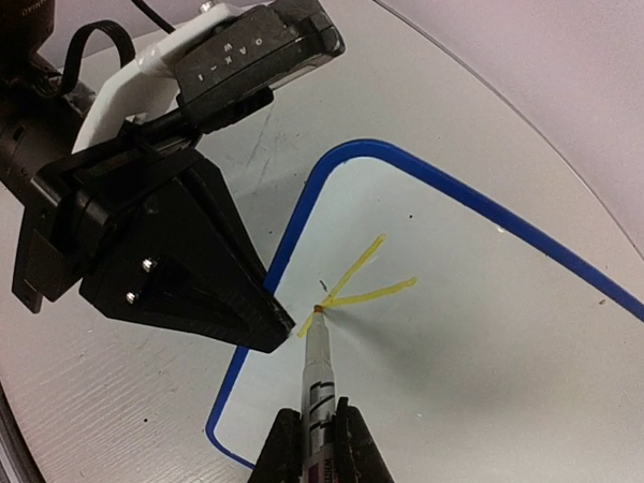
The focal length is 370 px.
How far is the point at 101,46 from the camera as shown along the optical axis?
1.327ft

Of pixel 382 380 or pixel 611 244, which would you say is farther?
pixel 611 244

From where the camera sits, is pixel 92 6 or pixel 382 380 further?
pixel 92 6

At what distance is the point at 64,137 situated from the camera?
114mm

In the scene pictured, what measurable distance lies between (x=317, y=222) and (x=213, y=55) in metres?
0.063

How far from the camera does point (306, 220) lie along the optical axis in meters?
0.124

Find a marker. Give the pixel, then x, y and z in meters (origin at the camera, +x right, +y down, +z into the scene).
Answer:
[319,372], at (-0.001, 0.039, 0.105)

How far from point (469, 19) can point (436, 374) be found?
2.004ft

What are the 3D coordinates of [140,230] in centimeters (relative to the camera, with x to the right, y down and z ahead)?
(-6.3, -0.4, 11.7)

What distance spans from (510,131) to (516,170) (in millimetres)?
77

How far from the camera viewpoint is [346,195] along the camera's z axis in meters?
0.117

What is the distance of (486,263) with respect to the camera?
0.113 metres

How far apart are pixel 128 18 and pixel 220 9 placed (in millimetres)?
470

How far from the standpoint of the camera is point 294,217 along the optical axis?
0.125m

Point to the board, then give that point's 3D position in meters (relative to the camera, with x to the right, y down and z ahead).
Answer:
(497,334), at (0.065, 0.034, 0.123)

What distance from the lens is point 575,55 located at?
16.11 inches

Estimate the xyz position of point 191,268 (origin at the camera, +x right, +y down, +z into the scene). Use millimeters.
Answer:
(-47, 10, 128)

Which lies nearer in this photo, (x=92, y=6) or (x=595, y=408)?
(x=595, y=408)

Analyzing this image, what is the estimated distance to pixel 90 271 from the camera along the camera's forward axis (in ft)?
0.397
